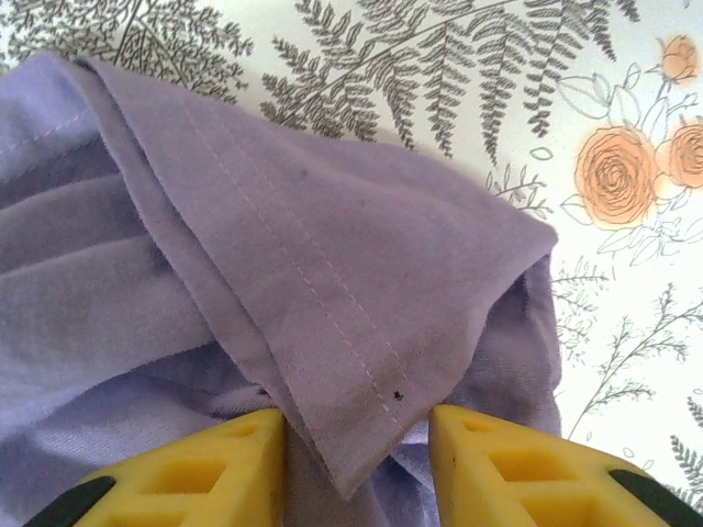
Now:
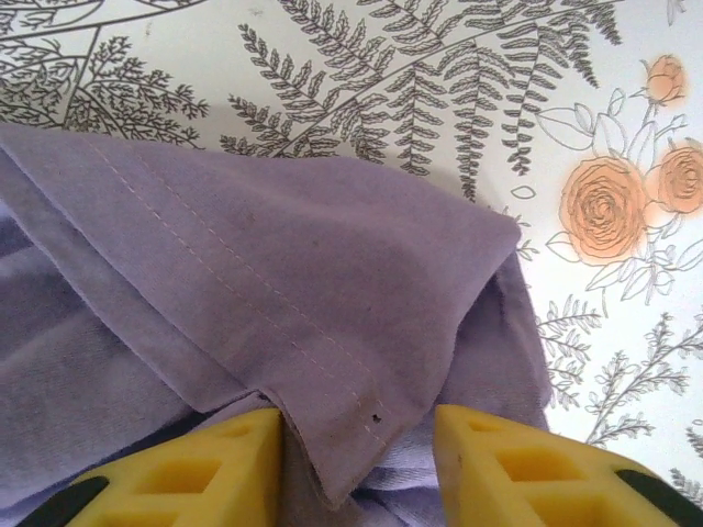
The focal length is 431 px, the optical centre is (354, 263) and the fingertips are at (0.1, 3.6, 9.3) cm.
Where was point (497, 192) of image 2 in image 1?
[516, 152]
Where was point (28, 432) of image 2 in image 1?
[73, 319]
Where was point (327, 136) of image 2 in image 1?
[362, 84]
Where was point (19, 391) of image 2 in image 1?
[72, 281]
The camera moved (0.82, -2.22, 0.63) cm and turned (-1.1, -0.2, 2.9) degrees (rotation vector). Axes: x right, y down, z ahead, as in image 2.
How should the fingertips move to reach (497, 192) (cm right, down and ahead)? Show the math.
Same point in image 1: (516, 152)
Lens distortion: small
Corrected for the turn = (516, 152) rotated by (1.1, 0.2, -2.9) degrees = (513, 135)
Parallax in y = 135 - 192 = -57 px
Pixels from centre = 135 - 263 = -128 px
Depth = (focal length × move down - pixels from centre × move ahead) / parallax = (431 × (-2.22) - (-128) × 0.63) / (-57) = (-956.82 - (-80.64)) / (-57) = -876.18 / (-57) = 15.4 cm
Right of the camera = (x - centre x) × depth / focal length = (497 - 354) × 15.4 / 431 = 5.1 cm
Down from the camera = (y - centre y) × depth / focal length = (192 - 263) × 15.4 / 431 = -2.5 cm
From the fingertips = (right, down, depth) - fingertips = (5.1, -2.5, 15.4) - (0.1, 3.6, 9.3) = (5.0, -6.1, 6.1) cm
If I closed now, would that point be between the fingertips? no
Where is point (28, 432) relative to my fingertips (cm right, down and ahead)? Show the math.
Same point in image 1: (73, 319)
Lens distortion: small
Corrected for the turn = (73, 319) rotated by (1.1, 0.2, -2.9) degrees = (79, 325)
Parallax in y = 325 - 432 = -107 px
Pixels from centre = 325 - 263 = 62 px
Depth = (focal length × move down - pixels from centre × move ahead) / parallax = (431 × (-2.22) - 62 × 0.63) / (-107) = (-956.82 - 39.06) / (-107) = -995.88 / (-107) = 9.3 cm
Right of the camera ≈ -7.2 cm
Down from the camera ≈ 3.7 cm
From the fingertips = (right, down, depth) - fingertips = (-7.2, 3.7, 9.3) - (0.1, 3.6, 9.3) = (-7.3, 0.1, 0.0) cm
If I closed now, would that point be between the fingertips? no
